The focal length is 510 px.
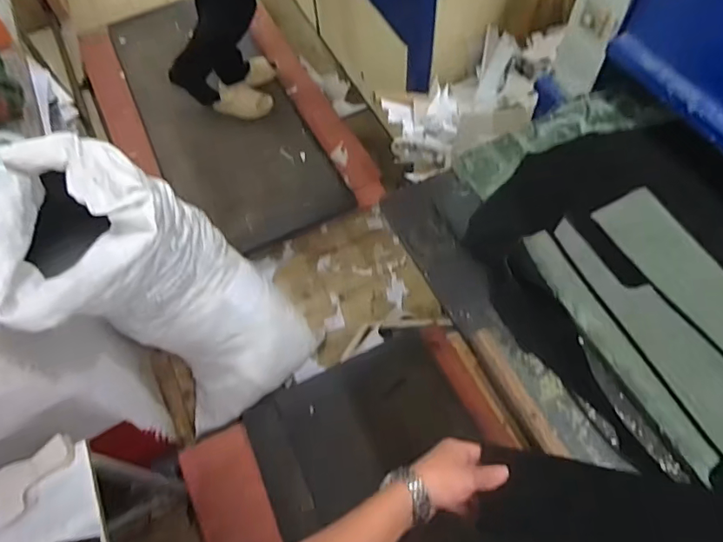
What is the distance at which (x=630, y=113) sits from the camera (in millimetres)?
876

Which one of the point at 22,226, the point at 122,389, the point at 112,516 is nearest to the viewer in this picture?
the point at 22,226

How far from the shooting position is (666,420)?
65.4 centimetres

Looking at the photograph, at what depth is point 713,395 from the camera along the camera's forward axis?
661 millimetres

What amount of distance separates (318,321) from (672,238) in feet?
4.222

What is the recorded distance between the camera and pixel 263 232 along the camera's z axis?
1.924 meters

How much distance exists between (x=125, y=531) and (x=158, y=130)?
1.512 meters

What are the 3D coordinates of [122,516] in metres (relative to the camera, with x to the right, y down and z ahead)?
(-0.707, 0.720, 1.519)

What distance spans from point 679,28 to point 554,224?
0.324 m

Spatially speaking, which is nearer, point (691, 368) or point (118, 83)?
point (691, 368)

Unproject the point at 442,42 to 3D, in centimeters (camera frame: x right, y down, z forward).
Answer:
(25.0, -70.7, 154.4)

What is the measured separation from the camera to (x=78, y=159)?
3.108 feet

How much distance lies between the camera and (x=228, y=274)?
5.006 ft

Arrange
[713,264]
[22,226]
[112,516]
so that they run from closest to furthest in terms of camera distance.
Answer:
[713,264] < [22,226] < [112,516]

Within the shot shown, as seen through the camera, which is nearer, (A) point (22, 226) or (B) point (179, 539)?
(A) point (22, 226)

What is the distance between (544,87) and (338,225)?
3.674 ft

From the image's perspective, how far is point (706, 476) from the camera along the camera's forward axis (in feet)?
2.063

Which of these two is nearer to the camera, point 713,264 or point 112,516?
point 713,264

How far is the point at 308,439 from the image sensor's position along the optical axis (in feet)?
4.931

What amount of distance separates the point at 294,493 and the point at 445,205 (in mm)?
1011

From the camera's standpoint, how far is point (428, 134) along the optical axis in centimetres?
161.6

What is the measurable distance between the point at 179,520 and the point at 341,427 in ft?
1.905

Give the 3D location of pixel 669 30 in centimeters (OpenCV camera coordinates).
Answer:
(44.8, -35.1, 73.7)
